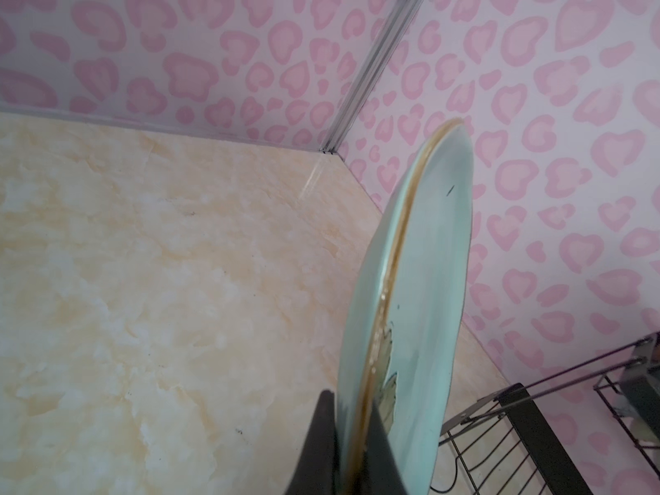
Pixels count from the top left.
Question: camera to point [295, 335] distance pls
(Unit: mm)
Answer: 359

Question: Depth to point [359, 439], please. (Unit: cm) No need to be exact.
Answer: 6

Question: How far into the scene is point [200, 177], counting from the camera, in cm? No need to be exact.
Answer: 44

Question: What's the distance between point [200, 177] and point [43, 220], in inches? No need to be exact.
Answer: 7

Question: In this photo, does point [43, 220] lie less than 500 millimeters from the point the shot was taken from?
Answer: yep

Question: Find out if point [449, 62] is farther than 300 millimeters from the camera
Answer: yep

